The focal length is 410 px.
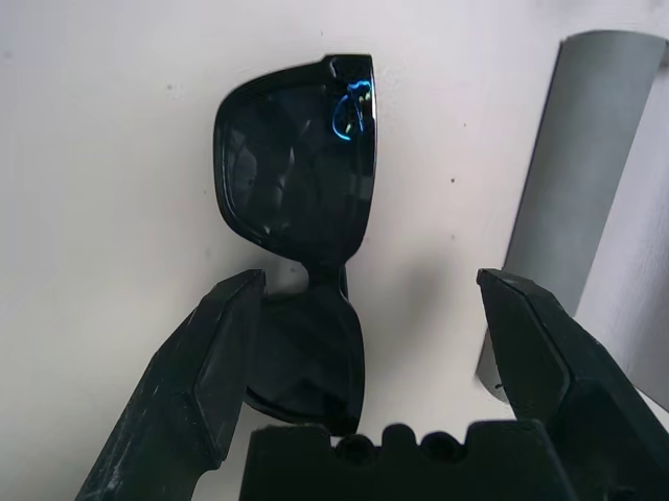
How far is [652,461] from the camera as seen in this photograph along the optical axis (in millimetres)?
63

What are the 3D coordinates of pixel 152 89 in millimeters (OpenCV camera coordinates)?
(-55, -51, 127)

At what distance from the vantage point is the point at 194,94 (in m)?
0.131

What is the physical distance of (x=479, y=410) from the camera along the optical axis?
8.67 inches

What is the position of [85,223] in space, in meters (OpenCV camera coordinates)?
(-0.081, -0.010, 0.136)

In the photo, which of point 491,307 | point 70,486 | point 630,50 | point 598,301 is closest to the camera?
point 491,307

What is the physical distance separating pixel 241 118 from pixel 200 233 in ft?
0.145

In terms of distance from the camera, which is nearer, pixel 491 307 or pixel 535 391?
pixel 535 391

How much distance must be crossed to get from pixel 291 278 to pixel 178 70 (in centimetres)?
8.3

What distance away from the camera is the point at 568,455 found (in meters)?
0.081

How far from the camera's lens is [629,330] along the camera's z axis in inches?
8.45

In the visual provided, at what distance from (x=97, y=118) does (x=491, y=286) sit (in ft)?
0.422

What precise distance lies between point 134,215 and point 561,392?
0.133m

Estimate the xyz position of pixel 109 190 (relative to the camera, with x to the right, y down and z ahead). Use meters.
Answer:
(-0.073, -0.020, 0.135)

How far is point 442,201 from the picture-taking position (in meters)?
0.169

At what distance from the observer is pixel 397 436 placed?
0.061m

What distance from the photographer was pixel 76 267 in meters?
0.140

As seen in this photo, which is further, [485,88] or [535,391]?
[485,88]

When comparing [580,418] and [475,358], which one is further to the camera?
[475,358]

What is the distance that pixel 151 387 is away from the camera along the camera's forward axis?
0.076 meters

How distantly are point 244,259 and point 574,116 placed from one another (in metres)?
0.136

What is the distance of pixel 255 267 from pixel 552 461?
11.9 centimetres

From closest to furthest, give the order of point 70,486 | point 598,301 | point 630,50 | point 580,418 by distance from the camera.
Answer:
1. point 580,418
2. point 630,50
3. point 70,486
4. point 598,301
